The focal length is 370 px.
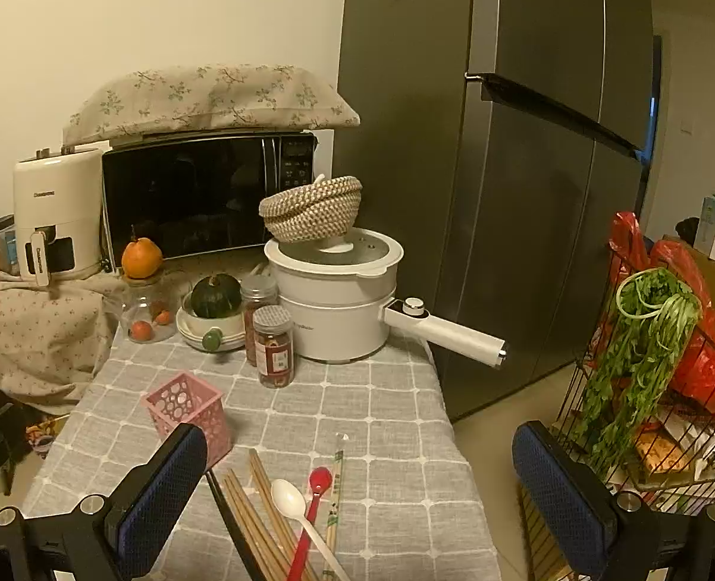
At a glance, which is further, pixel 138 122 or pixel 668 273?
pixel 138 122

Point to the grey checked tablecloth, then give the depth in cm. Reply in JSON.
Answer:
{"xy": [407, 498], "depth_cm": 37.7}

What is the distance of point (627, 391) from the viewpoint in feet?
0.981

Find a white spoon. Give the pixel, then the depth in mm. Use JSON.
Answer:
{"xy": [300, 515], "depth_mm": 337}

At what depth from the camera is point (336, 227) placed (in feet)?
1.869

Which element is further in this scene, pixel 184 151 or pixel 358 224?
pixel 358 224

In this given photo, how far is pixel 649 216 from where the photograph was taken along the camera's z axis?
6.720ft

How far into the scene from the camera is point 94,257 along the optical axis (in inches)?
26.46

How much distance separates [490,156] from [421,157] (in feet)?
0.589

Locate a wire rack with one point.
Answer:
(687, 414)

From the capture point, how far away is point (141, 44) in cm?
69.1

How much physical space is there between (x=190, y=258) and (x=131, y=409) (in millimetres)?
371

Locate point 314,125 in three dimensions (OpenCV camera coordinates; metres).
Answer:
(-0.086, -0.336, 0.690)

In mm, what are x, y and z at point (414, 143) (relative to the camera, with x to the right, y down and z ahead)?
(119, -315, 732)

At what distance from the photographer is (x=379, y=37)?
761mm

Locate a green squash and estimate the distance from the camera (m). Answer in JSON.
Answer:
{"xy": [214, 313], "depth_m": 0.600}

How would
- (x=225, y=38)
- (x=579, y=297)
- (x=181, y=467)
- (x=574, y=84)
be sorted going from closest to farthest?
(x=181, y=467), (x=574, y=84), (x=225, y=38), (x=579, y=297)

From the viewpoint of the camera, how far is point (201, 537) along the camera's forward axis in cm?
30.1

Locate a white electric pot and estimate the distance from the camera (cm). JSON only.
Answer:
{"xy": [342, 307], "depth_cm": 55.3}

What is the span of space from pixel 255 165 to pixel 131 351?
435 mm

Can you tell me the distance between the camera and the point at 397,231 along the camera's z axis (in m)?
0.839

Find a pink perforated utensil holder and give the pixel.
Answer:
[185,414]

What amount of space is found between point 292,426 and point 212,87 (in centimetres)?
60.7
